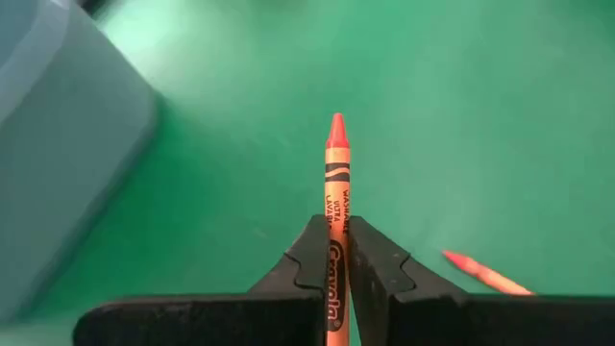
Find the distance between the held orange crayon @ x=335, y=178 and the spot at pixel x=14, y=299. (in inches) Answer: 11.2
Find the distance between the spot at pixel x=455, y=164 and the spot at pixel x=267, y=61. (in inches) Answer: 6.9
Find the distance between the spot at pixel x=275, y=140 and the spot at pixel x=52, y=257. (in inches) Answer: 7.8
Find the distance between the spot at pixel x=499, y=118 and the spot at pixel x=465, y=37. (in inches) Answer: 2.9
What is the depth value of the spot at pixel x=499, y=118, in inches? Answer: 9.0
